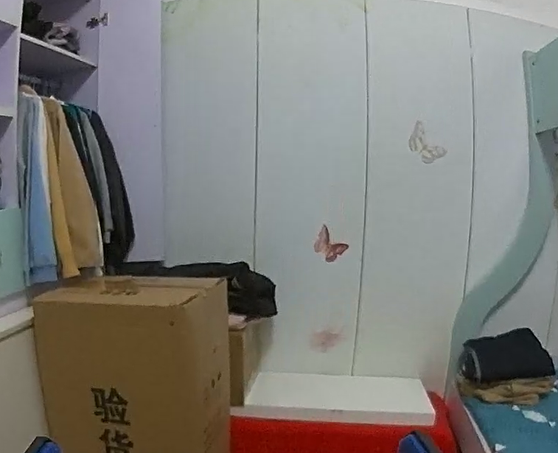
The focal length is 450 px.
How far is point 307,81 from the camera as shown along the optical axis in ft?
5.43

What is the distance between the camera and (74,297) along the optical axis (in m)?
1.05

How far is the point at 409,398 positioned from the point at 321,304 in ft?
1.57

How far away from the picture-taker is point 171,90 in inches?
67.20

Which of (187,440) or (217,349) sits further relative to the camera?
(217,349)

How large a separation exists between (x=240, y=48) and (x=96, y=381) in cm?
129.4

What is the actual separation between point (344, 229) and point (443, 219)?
0.37m

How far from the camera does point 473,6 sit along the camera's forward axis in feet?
5.12

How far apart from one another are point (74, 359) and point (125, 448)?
10.72 inches

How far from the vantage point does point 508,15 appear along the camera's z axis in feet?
5.04

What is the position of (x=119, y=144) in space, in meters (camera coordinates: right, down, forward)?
(-0.593, -0.332, 1.652)

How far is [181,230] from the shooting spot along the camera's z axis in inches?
68.38

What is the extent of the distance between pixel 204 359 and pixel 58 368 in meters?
0.39

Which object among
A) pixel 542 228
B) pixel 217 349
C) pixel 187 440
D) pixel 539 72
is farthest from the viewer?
pixel 542 228

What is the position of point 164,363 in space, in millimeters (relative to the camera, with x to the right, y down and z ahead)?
(-264, 312, 993)

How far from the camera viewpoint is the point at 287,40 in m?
1.65

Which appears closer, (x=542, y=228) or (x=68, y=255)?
(x=68, y=255)

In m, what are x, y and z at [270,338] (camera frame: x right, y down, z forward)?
(-0.032, 0.431, 1.728)

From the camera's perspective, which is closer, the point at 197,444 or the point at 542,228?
the point at 197,444

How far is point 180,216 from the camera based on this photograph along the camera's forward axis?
173.1cm

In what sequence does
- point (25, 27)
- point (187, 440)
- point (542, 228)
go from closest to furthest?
point (187, 440) → point (25, 27) → point (542, 228)

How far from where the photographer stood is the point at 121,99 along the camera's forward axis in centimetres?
164.5

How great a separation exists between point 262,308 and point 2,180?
0.94 m
